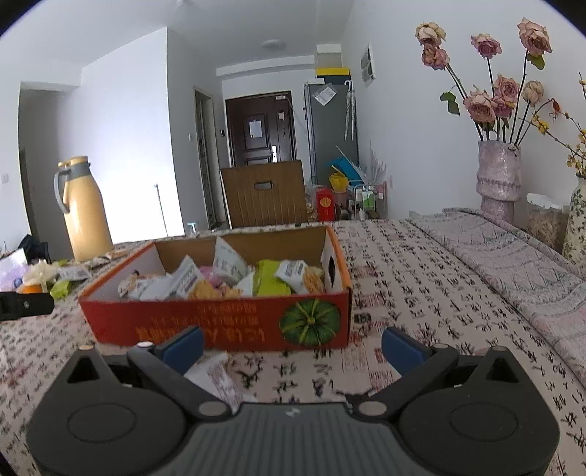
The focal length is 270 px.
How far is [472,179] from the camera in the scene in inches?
32.41

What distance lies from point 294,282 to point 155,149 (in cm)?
289.4

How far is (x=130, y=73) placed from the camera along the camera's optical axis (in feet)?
6.831

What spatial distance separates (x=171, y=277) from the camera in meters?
0.272

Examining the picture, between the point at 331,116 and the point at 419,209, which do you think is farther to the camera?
the point at 331,116

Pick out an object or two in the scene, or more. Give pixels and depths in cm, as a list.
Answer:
- round ceiling lamp [273, 45]: 299.5 cm

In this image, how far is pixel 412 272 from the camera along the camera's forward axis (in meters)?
0.413

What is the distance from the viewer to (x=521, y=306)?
26.2cm

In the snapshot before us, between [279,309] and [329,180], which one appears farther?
[329,180]

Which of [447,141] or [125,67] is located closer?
[447,141]

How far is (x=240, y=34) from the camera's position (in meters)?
2.520

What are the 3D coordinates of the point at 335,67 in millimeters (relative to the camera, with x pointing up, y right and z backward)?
(2703, 569, -2995)

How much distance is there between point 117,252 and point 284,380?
0.634 metres

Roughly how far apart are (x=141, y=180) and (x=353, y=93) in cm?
256.2

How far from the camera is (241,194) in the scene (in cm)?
122.8

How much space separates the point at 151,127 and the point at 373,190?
2357 mm

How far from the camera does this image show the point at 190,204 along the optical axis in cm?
301.0

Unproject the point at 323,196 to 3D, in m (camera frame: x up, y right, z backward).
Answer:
(0.497, 0.216, -1.932)
